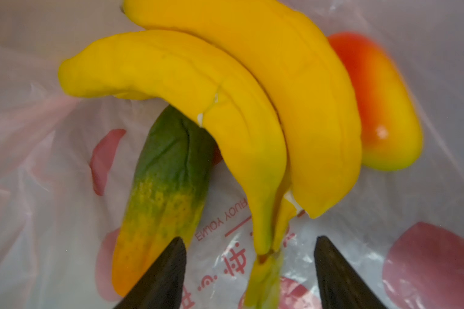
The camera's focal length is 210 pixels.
The red-orange mango at (379, 104) should sit in the middle of the final image. Trimming is not allowed, only adding canvas: which side, left or right? Answer in JSON.
Answer:
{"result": "right"}
Would cropping away the right half of this picture keep the red-orange mango at (379, 104) in view? Answer in JSON.
Answer:
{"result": "no"}
